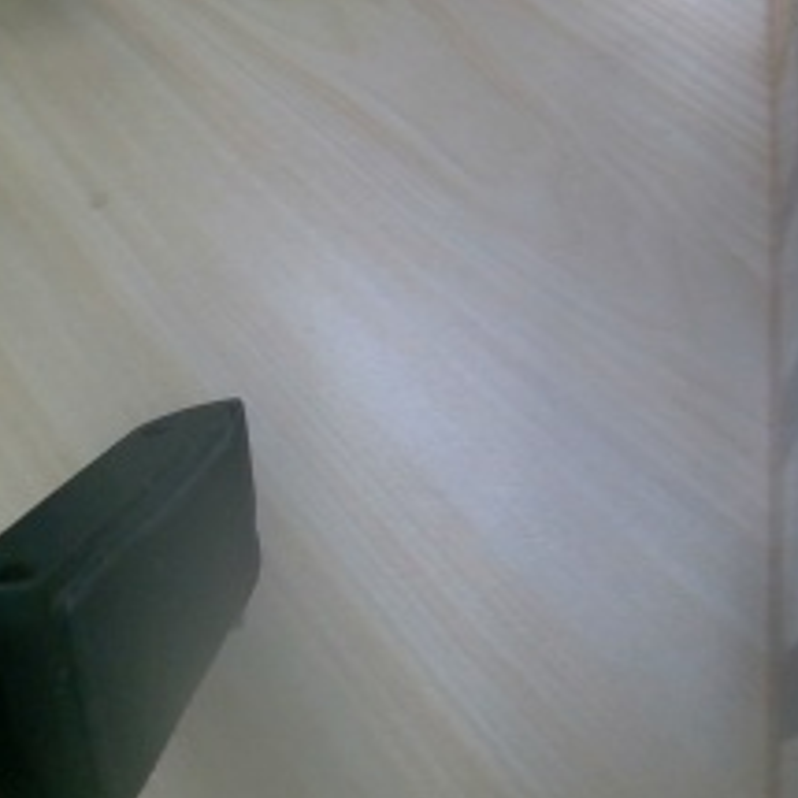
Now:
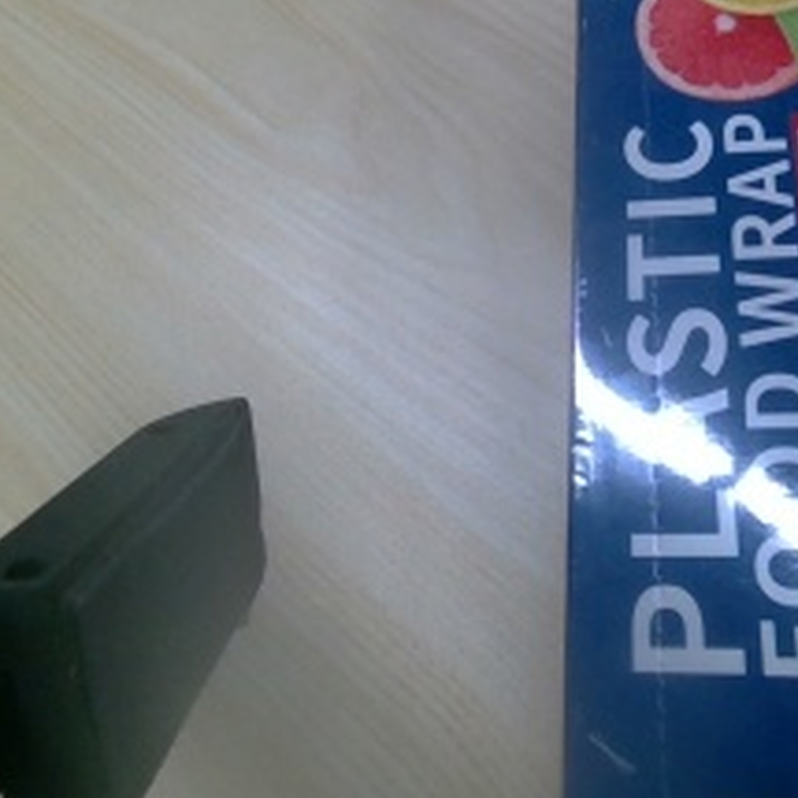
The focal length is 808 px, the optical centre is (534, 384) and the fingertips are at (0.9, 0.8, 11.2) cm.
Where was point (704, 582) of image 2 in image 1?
out of view
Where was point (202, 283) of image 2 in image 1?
[410, 320]
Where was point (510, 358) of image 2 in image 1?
[704, 413]
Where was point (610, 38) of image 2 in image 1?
out of view
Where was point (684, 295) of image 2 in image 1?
out of view
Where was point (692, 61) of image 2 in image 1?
out of view
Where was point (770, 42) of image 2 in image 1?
out of view
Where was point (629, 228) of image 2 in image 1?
out of view
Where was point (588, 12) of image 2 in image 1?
out of view
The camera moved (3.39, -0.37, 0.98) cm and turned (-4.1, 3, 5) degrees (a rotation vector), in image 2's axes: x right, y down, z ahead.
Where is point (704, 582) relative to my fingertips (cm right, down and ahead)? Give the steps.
In image 1: out of view, so can't triangulate
Estimated depth: about 10.1 cm
Right of the camera = (x - centre x) * depth / focal length = (704 - 534) * 10.1 / 808 = 2.1 cm
Down from the camera = (y - centre y) * depth / focal length = (582 - 384) * 10.1 / 808 = 2.5 cm
Offset = (right, down, depth) - fingertips = (2.1, 2.5, 10.1) - (0.9, 0.8, 11.2) = (1.2, 1.7, -1.1) cm
Would the fingertips close on that exact spot? maybe
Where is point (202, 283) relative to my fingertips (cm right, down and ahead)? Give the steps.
In image 1: (410, 320)
Lens distortion: small
Without the rotation = (410, 320) rotated by (4.1, -3, -5) degrees = (357, 274)
Shift in x = 357 - 202 = 155 px
Pixels from centre = 357 - 534 = -177 px
Depth = (focal length * move right - pixels from centre * move ahead) / shift = (808 * 3.39 - (-177) * 0.98) / 155 = (2739.12 - (-173.46)) / 155 = 2912.58 / 155 = 18.8 cm
Right of the camera = (x - centre x) * depth / focal length = (202 - 534) * 18.8 / 808 = -7.7 cm
Down from the camera = (y - centre y) * depth / focal length = (283 - 384) * 18.8 / 808 = -2.4 cm
Offset = (right, down, depth) - fingertips = (-7.7, -2.4, 18.8) - (0.9, 0.8, 11.2) = (-8.6, -3.2, 7.6) cm
Would the fingertips close on that exact spot? no
